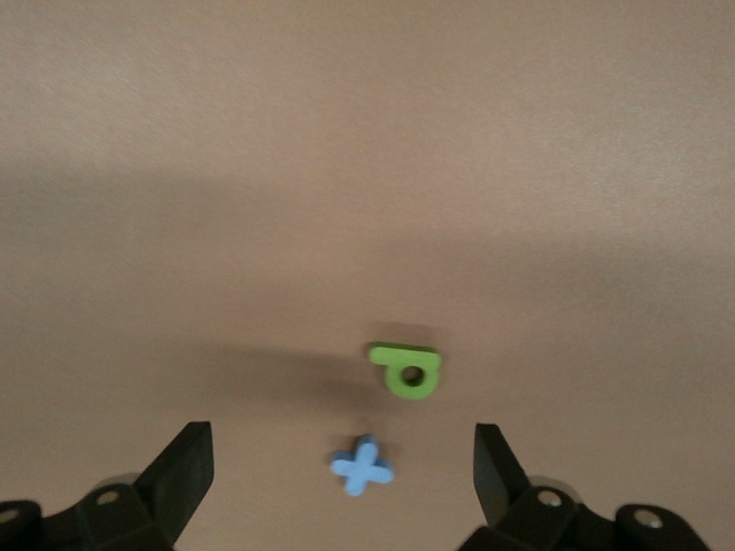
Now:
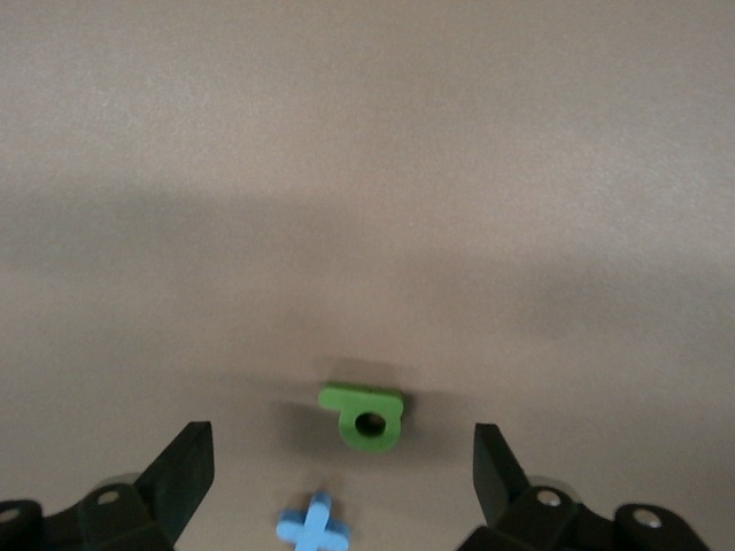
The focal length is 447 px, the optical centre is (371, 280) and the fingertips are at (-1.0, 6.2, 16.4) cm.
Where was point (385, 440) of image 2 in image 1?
[426, 388]
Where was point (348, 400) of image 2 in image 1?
[394, 356]
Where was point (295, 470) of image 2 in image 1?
[344, 416]
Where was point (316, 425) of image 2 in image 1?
[362, 378]
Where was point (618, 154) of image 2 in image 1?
[614, 151]
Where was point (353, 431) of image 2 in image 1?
[397, 381]
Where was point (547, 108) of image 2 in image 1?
[558, 113]
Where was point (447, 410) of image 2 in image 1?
[477, 362]
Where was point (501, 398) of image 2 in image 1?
[520, 352]
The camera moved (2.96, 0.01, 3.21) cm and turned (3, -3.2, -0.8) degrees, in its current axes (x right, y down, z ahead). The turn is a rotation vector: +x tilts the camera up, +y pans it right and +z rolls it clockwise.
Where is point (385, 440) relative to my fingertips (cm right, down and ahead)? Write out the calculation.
Same point in image 1: (426, 388)
Lens distortion: small
Without the rotation = (426, 388) rotated by (-3, 3.2, 0.8) degrees = (451, 415)
Parallax in x = 451 − 385 = 66 px
Pixels from centre = 451 − 371 = 80 px
Depth = (focal length × move right − pixels from centre × move ahead) / parallax = (447 × 2.96 − 80 × 3.21) / 66 = (1323.12 − 256.8) / 66 = 1066.32 / 66 = 16.2 cm
Right of the camera = (x − centre x) × depth / focal length = (385 − 371) × 16.2 / 447 = 0.5 cm
Down from the camera = (y − centre y) × depth / focal length = (440 − 280) × 16.2 / 447 = 5.8 cm
From the fingertips = (right, down, depth) − fingertips = (0.5, 5.8, 16.2) − (-1.0, 6.2, 16.4) = (1.5, -0.4, -0.2) cm
Would the fingertips close on that exact spot? yes
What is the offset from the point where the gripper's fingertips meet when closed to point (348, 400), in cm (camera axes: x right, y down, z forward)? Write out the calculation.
Same point in image 1: (394, 356)
Lens distortion: small
Without the rotation = (394, 356) rotated by (-3, 3.2, 0.8) degrees = (418, 381)
Parallax in x = 418 − 348 = 70 px
Pixels from centre = 418 − 371 = 47 px
Depth = (focal length × move right − pixels from centre × move ahead) / parallax = (447 × 2.96 − 47 × 3.21) / 70 = (1323.12 − 150.87) / 70 = 1172.25 / 70 = 16.7 cm
Right of the camera = (x − centre x) × depth / focal length = (348 − 371) × 16.7 / 447 = -0.9 cm
Down from the camera = (y − centre y) × depth / focal length = (400 − 280) × 16.7 / 447 = 4.5 cm
From the fingertips = (right, down, depth) − fingertips = (-0.9, 4.5, 16.7) − (-1.0, 6.2, 16.4) = (0.1, -1.7, 0.3) cm
Would the fingertips close on that exact spot? maybe
